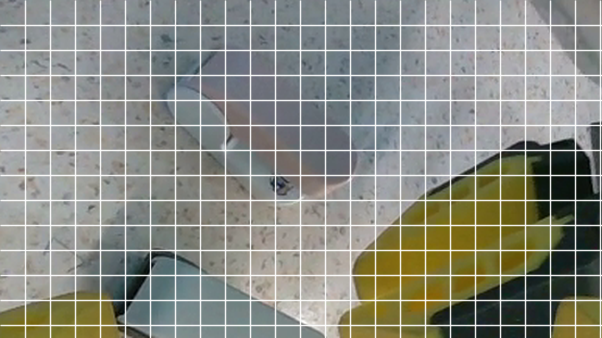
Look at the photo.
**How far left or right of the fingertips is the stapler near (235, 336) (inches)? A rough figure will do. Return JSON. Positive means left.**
{"left_in": 1}

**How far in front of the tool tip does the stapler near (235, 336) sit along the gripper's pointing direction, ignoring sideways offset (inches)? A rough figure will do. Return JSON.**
{"estimate_in": 2}

